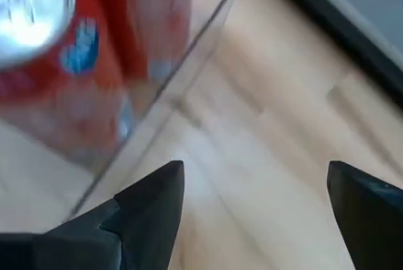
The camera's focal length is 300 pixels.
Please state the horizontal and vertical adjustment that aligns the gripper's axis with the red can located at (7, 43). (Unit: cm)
Left: 8.0 cm, up: 4.6 cm.
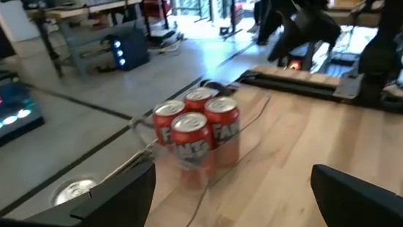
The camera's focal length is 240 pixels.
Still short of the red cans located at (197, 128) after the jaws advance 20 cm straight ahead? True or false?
True.
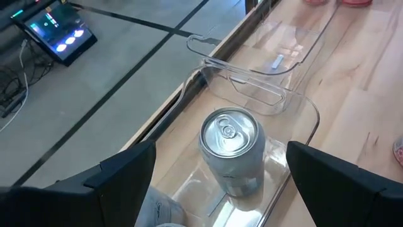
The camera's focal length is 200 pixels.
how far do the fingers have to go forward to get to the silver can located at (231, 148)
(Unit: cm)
Around 6.6 cm.
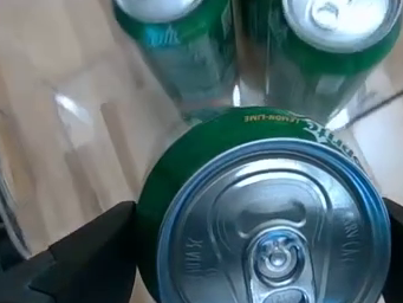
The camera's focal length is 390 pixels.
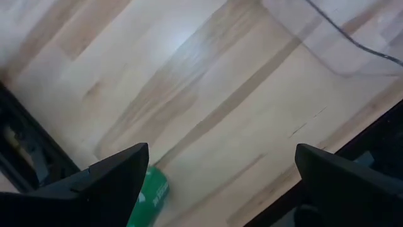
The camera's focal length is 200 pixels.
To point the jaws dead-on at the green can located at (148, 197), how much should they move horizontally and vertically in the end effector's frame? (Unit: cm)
Left: 7.4 cm, down: 11.1 cm.
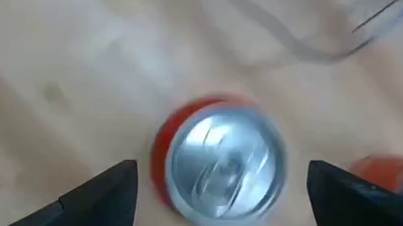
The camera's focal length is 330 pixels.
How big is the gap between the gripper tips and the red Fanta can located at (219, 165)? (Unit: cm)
Around 10.2 cm.
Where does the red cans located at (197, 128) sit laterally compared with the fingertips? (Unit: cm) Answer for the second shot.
Left: 3.6 cm.
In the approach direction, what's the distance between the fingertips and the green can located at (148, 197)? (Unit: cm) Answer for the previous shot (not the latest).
Around 9.0 cm.
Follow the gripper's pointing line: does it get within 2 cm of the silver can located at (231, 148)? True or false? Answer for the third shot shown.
False.
